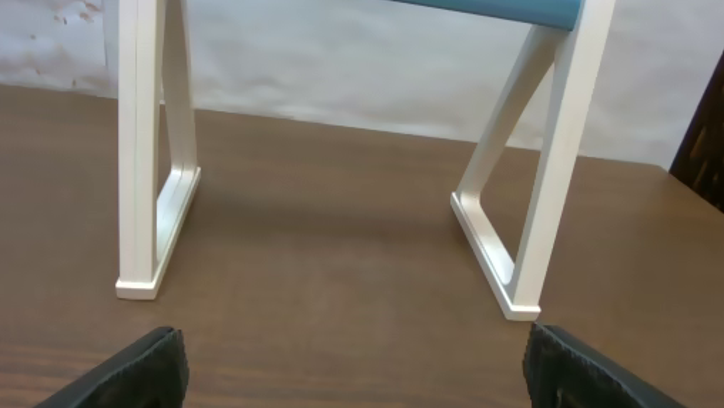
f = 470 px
Pixel (606, 351) sits 14.1 inches from the camera.
Of pixel (639, 321) and pixel (163, 144), the one sitting further away is pixel (163, 144).
Measured from the camera, pixel (475, 224) is 17.7 inches away.
Pixel (593, 10) is at a depth of 11.7 inches.
Pixel (435, 306) lies at roughly 14.6 inches from the camera.
The direct distance between pixel (435, 306) and pixel (486, 56) works out to 15.1 inches.
